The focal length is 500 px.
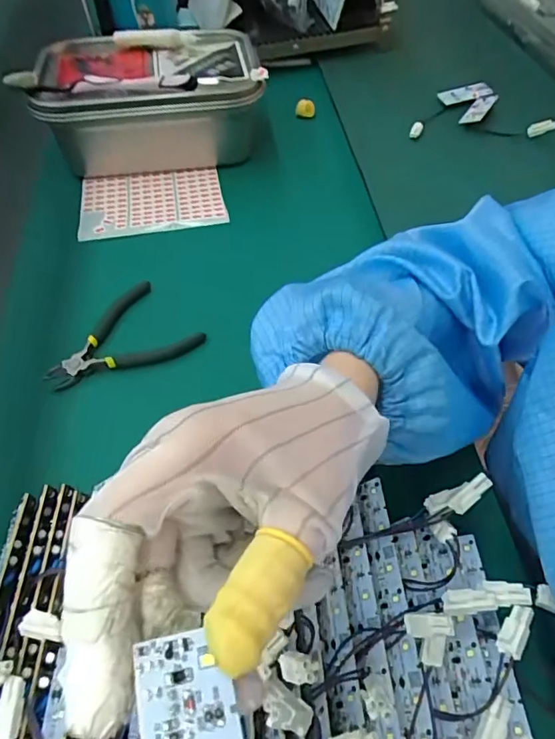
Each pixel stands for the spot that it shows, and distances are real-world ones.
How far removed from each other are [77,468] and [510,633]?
0.958 feet

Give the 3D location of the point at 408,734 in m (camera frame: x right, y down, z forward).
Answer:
(0.065, 0.181, 0.248)

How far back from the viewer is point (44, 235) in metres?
0.50

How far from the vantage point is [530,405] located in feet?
0.83

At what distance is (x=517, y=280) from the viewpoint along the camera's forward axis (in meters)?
0.28

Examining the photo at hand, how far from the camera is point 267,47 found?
2.236 feet

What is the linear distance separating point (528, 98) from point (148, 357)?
1.762ft

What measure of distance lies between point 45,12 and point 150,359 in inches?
24.08

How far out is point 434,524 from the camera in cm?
28.7

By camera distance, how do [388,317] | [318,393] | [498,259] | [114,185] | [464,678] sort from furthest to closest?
[114,185]
[498,259]
[464,678]
[388,317]
[318,393]

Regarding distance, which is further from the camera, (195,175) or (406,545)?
(195,175)

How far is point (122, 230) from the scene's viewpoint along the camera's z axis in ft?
1.69

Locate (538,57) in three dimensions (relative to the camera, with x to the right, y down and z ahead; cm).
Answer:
(33.6, -40.1, 64.4)

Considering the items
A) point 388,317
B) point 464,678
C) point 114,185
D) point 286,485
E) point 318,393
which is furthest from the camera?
point 114,185

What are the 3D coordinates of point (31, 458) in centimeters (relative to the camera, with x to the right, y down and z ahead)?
(-17.9, 6.5, 36.4)

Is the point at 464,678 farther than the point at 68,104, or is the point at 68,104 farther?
the point at 68,104

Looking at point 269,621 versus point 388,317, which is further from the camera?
point 388,317

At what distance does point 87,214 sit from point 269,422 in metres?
0.46

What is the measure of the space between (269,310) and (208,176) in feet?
1.18

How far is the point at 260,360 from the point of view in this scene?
267 millimetres

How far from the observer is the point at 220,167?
22.75 inches

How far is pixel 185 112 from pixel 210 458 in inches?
17.83

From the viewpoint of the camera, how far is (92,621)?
12.4 centimetres
